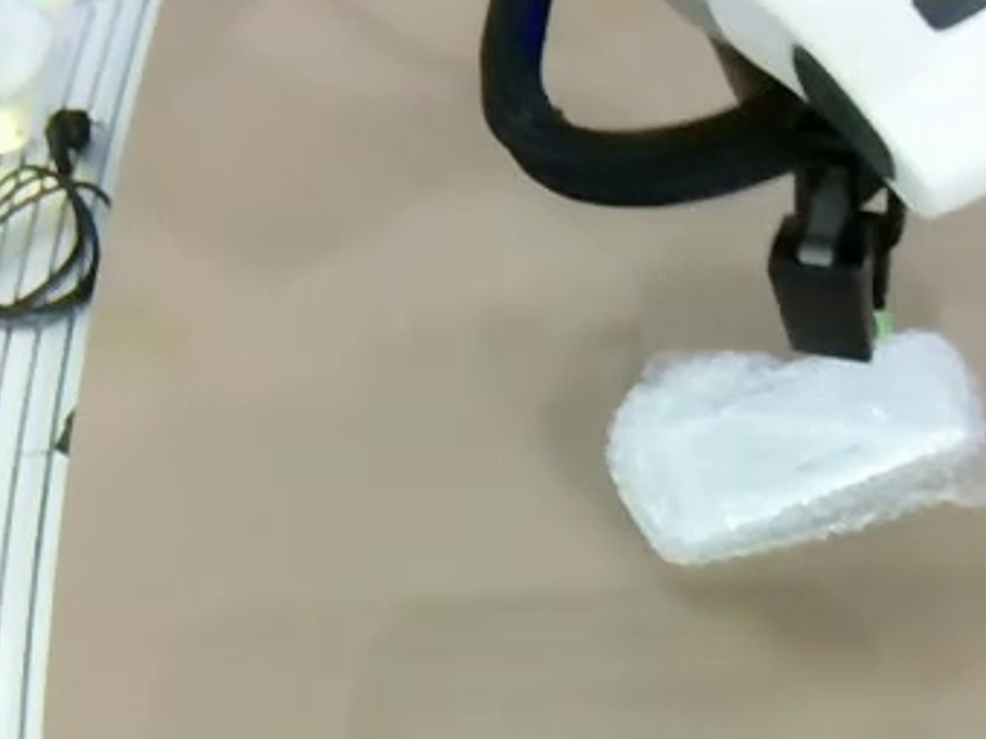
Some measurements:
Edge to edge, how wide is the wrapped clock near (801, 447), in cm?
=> 7.5
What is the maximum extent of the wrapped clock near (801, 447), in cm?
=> 15.7
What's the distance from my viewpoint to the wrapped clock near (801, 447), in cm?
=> 40.9
